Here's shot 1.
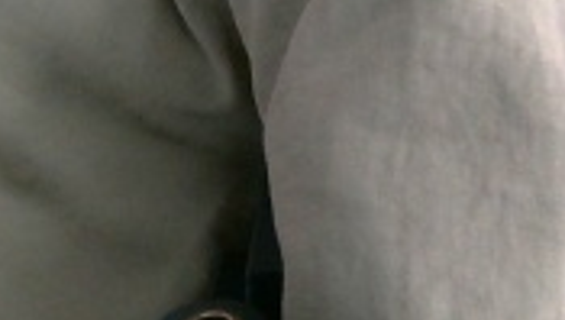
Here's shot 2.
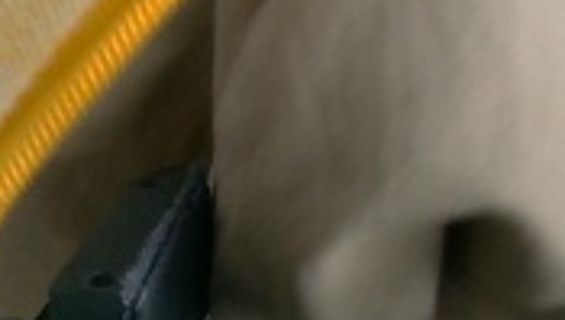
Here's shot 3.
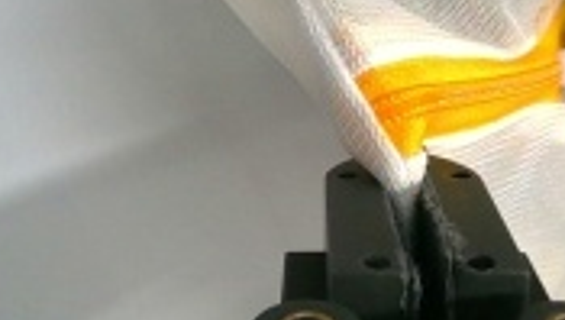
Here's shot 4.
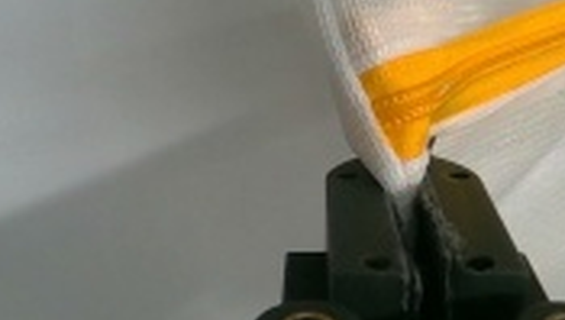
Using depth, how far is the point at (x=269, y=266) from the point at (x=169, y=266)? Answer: approx. 0.8in
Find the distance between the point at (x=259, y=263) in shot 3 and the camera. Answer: approx. 6.6in
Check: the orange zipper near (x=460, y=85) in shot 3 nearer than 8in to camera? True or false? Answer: true
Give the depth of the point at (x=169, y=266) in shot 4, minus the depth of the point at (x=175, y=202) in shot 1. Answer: 1.1in
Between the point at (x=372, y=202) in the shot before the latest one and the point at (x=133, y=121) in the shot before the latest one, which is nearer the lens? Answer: the point at (x=372, y=202) in the shot before the latest one
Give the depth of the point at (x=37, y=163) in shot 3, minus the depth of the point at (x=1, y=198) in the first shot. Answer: 1.1in
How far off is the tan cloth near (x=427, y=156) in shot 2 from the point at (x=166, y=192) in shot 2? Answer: approx. 1.4in
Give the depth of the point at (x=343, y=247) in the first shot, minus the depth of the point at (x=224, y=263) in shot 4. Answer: -3.0in
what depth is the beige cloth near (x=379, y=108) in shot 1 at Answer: approx. 2.6in
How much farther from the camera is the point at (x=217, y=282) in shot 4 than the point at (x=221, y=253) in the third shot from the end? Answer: 1.7in
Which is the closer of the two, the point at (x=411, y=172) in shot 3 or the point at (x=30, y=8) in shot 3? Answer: the point at (x=411, y=172) in shot 3
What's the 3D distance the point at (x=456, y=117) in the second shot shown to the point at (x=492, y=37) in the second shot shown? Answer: approx. 0.4in
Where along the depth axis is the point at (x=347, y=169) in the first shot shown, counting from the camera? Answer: approx. 2.6in
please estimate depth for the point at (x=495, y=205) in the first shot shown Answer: approx. 2.5in
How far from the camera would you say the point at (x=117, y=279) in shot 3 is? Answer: approx. 5.7in
